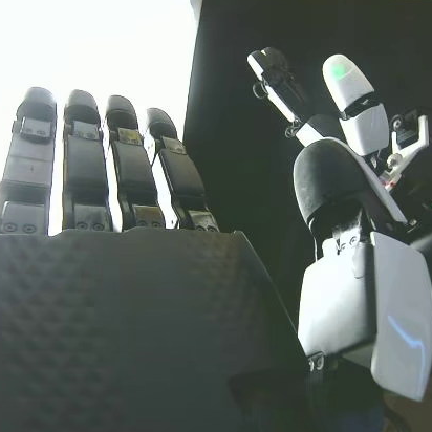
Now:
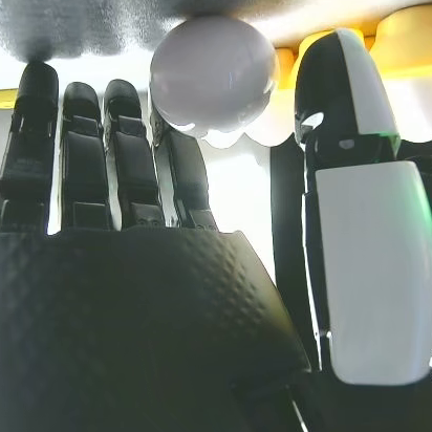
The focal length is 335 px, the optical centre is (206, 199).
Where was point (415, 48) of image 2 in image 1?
out of view
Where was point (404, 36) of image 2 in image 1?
out of view
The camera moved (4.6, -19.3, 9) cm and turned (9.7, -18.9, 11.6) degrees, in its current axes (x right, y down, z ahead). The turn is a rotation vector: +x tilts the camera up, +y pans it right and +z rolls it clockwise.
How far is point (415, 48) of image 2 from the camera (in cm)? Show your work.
Match in image 1: out of view, so can't triangulate
Depth by eye ≈ 15.0 cm
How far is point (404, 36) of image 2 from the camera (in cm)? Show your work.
Match in image 1: out of view, so can't triangulate
Depth by eye ≈ 15.4 cm
